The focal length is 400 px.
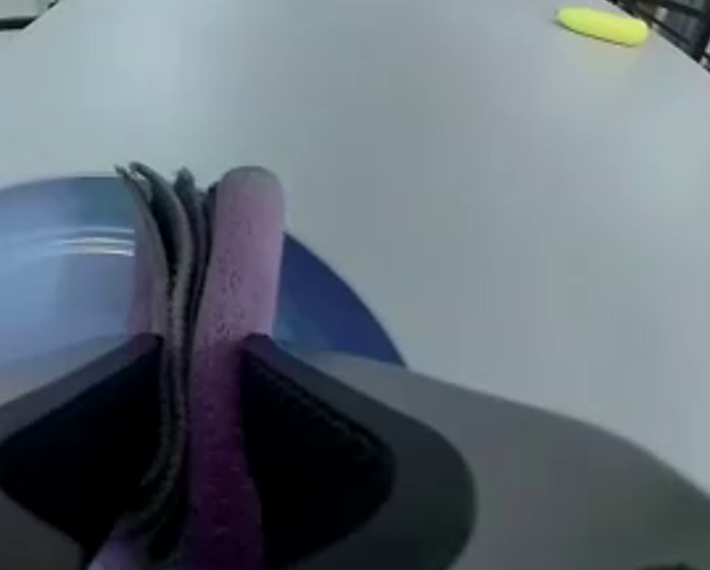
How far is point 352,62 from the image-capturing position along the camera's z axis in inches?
13.02

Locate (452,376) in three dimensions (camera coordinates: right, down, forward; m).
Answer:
(0.041, 0.039, 0.184)

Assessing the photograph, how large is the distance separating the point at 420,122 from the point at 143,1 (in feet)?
1.233

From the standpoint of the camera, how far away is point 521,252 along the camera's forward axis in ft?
0.777

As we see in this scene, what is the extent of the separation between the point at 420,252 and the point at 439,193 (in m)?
0.050

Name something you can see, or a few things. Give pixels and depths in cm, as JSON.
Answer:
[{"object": "folded purple cloth", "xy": [223, 254], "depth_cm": 11.2}]

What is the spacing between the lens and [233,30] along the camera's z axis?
1.094ft

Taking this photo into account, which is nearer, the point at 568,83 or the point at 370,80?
the point at 370,80

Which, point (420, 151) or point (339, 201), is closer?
point (339, 201)

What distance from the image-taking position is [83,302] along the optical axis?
0.501 ft

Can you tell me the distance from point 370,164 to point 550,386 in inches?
6.13

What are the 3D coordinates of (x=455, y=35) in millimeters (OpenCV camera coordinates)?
(134, -272, 417)

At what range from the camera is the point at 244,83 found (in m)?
0.279

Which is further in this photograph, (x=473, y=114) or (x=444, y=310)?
(x=473, y=114)

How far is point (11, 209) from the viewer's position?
0.457ft

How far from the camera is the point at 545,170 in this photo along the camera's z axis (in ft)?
0.945

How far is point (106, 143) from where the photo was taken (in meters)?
0.210

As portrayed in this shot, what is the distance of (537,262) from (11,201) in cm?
27.7
